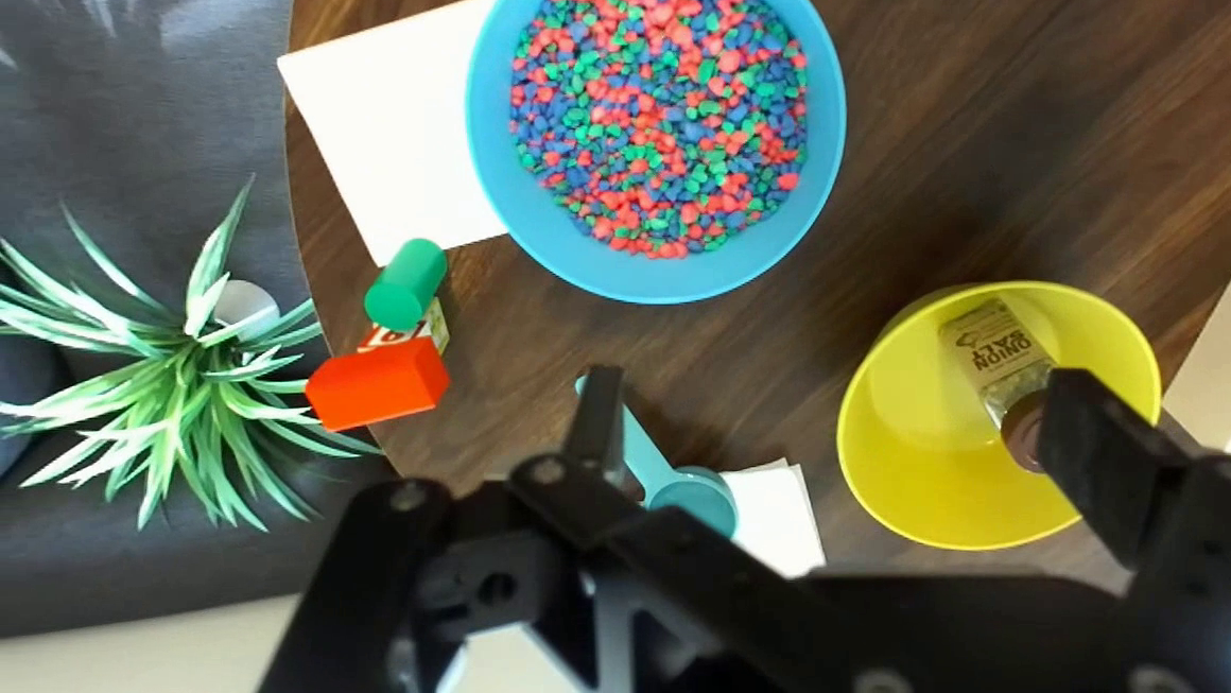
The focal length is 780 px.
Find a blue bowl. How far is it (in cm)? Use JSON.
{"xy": [655, 284], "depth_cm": 40.2}
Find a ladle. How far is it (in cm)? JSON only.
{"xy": [641, 451], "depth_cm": 48.8}
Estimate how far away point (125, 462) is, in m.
0.98
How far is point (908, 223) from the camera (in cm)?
44.9
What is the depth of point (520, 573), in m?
0.11
